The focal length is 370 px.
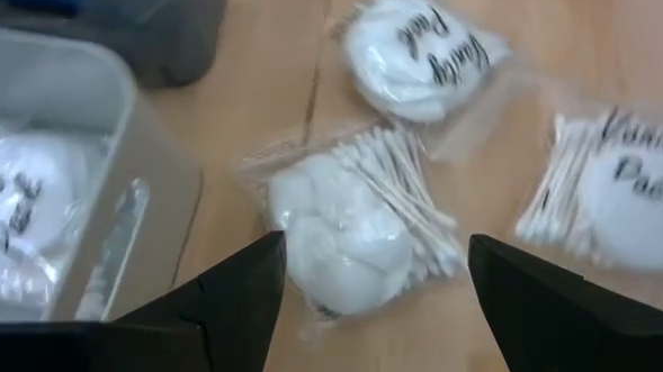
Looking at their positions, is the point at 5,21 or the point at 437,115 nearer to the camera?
the point at 437,115

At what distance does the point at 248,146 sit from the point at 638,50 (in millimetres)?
236

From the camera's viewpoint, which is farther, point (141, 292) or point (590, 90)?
point (590, 90)

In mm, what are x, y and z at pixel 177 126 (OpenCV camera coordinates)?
(-88, -34, 210)

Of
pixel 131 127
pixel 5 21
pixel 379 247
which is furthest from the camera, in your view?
pixel 5 21

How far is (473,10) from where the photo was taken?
0.222m

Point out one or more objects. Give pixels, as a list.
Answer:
- clear bin (60, 192)

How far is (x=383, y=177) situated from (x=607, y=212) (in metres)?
0.099

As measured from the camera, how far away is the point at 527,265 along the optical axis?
0.080m

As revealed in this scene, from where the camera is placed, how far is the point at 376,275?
6.26 inches

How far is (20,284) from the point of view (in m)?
0.167

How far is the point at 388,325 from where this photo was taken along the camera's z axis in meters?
0.172

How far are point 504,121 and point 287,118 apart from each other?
12.0 centimetres

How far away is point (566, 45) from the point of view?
0.211 metres

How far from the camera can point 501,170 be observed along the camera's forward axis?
18.9 cm

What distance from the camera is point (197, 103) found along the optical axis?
0.214 metres

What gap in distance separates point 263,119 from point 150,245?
0.091 m

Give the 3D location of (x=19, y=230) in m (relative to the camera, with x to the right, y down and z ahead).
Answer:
(-0.139, 0.020, 0.166)
